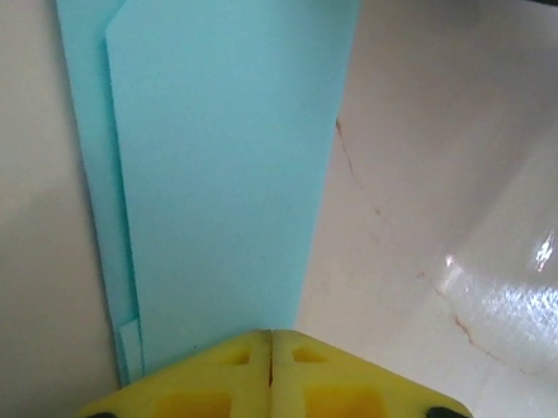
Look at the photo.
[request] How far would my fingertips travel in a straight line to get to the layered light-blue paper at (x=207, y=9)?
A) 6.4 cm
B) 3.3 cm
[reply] A
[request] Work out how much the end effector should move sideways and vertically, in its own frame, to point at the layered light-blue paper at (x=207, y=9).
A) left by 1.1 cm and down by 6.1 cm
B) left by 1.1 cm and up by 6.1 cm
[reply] B
